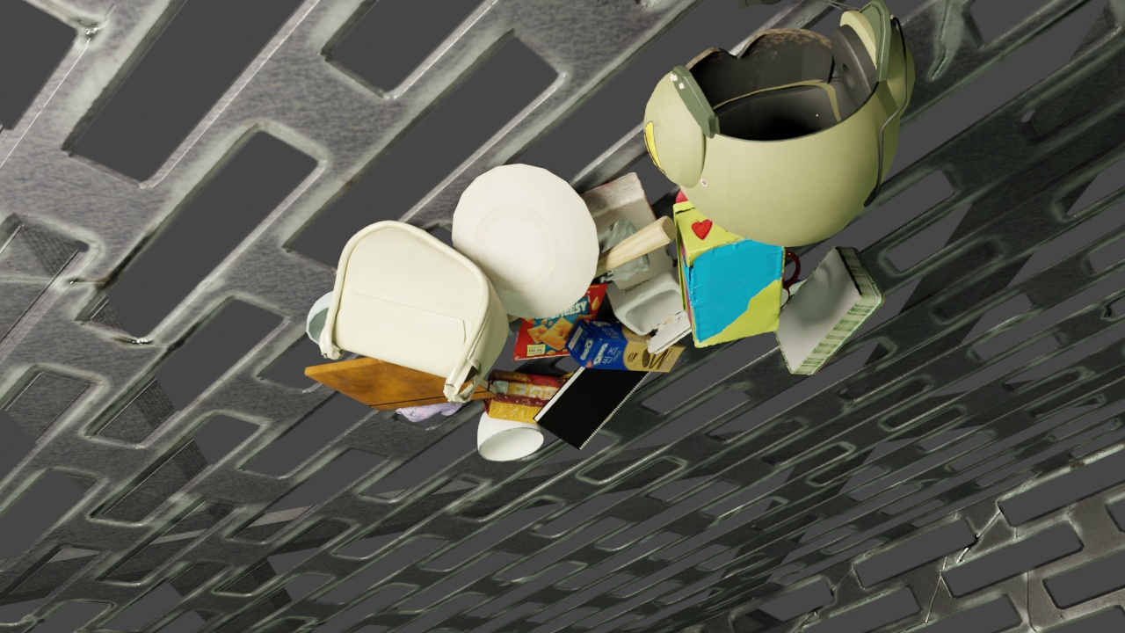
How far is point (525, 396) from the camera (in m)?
1.297
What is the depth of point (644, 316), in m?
1.114
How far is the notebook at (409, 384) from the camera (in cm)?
118.0
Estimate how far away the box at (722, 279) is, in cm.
101.1
